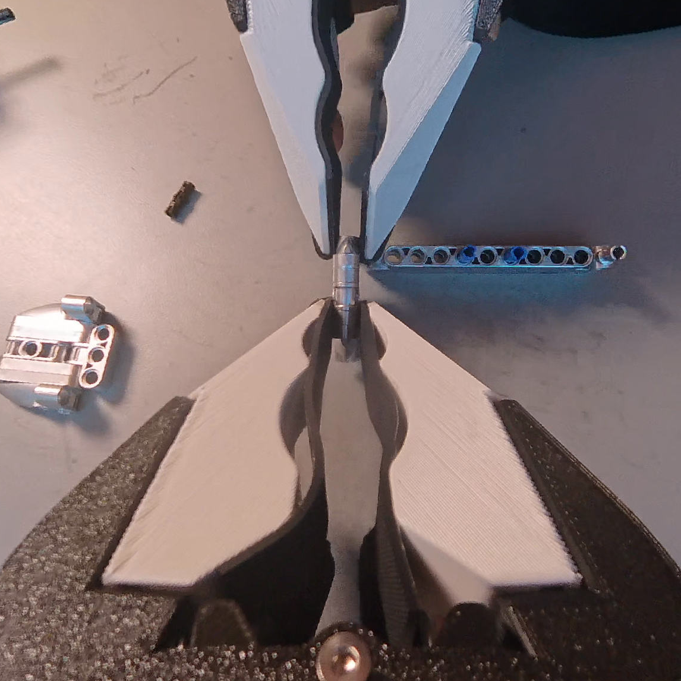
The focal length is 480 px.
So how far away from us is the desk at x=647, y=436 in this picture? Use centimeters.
Approx. 15.8 cm.

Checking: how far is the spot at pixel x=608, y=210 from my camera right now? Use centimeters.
Approx. 18.7 cm.

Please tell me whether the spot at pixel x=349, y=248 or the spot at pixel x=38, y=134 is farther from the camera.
The spot at pixel x=38, y=134.

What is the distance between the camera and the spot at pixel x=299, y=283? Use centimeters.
Approx. 18.4 cm.

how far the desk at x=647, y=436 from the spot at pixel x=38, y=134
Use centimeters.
Approx. 26.8 cm.

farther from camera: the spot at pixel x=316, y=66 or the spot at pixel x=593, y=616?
The spot at pixel x=316, y=66.

